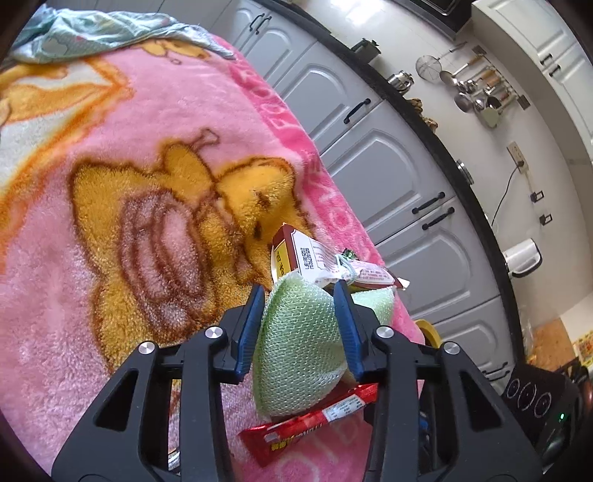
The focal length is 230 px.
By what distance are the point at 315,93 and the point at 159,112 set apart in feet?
2.518

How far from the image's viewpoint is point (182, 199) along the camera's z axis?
0.473ft

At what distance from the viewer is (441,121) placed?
3.045ft

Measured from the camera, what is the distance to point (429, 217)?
654mm

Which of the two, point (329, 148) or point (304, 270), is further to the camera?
point (329, 148)

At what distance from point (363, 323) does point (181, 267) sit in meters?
0.102

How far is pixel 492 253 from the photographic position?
0.528 meters

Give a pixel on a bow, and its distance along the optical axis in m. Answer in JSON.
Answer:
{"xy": [296, 352], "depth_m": 0.102}

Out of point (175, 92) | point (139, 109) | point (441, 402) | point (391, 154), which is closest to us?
point (441, 402)

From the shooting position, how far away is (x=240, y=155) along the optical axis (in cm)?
20.7

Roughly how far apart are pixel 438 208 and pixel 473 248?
0.183 metres

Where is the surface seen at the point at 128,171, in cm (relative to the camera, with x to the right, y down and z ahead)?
(-11.6, -4.4, 12.1)

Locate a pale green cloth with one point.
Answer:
(99, 30)

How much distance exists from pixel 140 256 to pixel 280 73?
3.322ft

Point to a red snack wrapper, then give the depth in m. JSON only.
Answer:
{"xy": [315, 419], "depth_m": 0.099}

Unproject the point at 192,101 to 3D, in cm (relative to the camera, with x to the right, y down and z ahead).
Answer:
(-11.3, -14.6, 19.8)

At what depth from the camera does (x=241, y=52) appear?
897mm

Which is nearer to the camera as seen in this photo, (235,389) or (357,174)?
(235,389)

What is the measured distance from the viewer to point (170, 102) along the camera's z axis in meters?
0.176

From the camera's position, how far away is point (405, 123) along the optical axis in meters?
0.612
